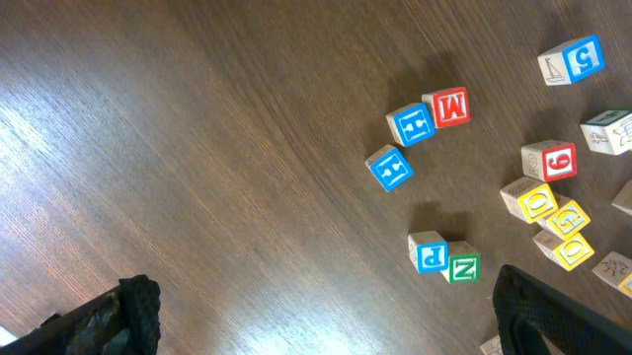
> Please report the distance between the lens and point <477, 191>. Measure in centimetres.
32.6 cm
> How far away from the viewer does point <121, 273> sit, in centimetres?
34.8 cm
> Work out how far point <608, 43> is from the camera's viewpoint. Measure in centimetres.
29.4 cm
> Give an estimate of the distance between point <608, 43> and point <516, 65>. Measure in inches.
3.3 in
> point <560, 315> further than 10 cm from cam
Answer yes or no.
no
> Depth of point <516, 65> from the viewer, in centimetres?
29.8 cm
